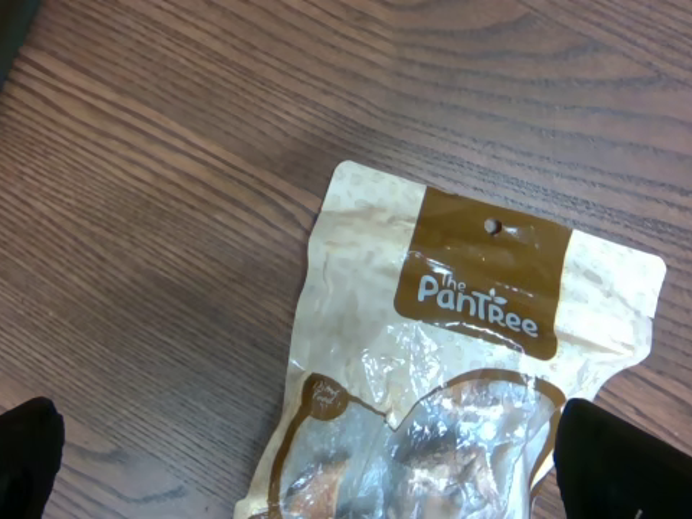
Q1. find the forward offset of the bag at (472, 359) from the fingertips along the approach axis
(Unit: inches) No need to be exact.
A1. 3 in

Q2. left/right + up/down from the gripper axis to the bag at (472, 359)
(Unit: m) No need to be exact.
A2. right 0.07 m / down 0.05 m

